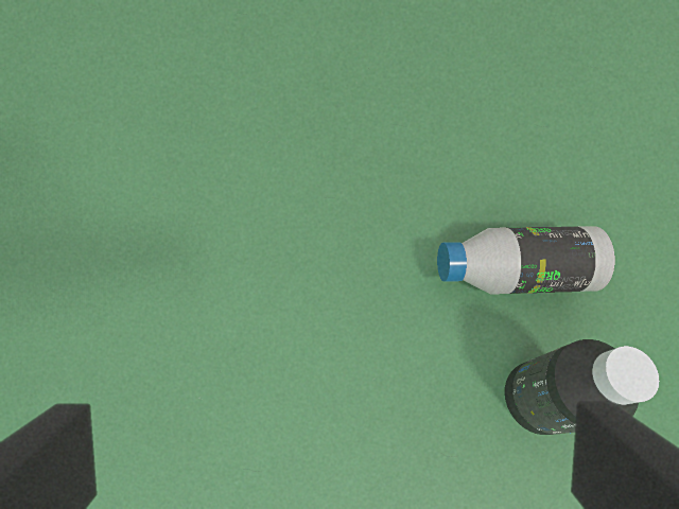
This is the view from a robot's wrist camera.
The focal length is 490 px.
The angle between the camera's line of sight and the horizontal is 67 degrees.
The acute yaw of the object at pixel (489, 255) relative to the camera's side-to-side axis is 4 degrees.
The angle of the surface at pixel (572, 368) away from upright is 33 degrees.
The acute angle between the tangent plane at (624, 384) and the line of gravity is 90 degrees.
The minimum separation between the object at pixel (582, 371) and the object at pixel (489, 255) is 0.048 m.
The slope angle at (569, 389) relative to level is 58 degrees.
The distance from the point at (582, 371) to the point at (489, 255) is 0.105 m.
